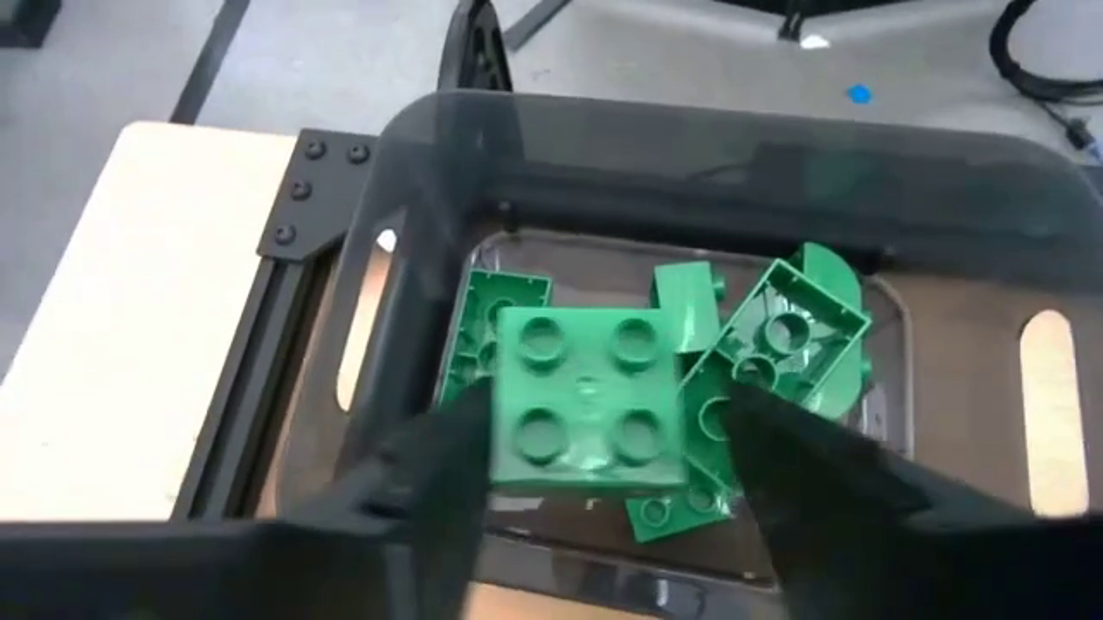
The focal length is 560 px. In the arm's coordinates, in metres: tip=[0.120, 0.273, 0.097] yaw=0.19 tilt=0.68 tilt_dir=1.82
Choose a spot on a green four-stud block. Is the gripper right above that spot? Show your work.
Green four-stud block: at (578, 405)
Spot straight below the gripper: (606, 418)
Error right in the image: about -0.006 m
Error up in the image: about 0.003 m
Image right, in the arm's axes = (cos(yaw), sin(yaw)) = (cos(0.19), sin(0.19)) = (0.982, 0.189)
Image up, in the arm's axes = (-sin(yaw), cos(yaw)) = (-0.189, 0.982)
Move = error right * image right + error up * image up = -0.006 * (0.982, 0.189) + 0.003 * (-0.189, 0.982) = (-0.006, 0.002) m
Goal = tip + move = (0.120, 0.273) + (-0.006, 0.002) = (0.114, 0.275) m
Length of the move = sqrt((-0.006)^2 + 0.002^2) = 0.006 m
Lined up (within 0.02 m)? 0.006 < 0.02, so yes
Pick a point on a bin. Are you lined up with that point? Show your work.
Bin: at (690, 207)
Spot straight below the gripper: (606, 418)
Error right in the image: about 0.035 m
Error up in the image: about 0.085 m
Image right, in the arm's axes = (cos(yaw), sin(yaw)) = (cos(0.19), sin(0.19)) = (0.982, 0.189)
Image up, in the arm's axes = (-sin(yaw), cos(yaw)) = (-0.189, 0.982)
Move = error right * image right + error up * image up = 0.035 * (0.982, 0.189) + 0.085 * (-0.189, 0.982) = (0.018, 0.090) m
Goal = tip + move = (0.120, 0.273) + (0.018, 0.090) = (0.138, 0.363) m
Length of the move = sqrt(0.018^2 + 0.090^2) = 0.092 m
Lined up (within 0.02 m)? 0.092 >= 0.02, so no
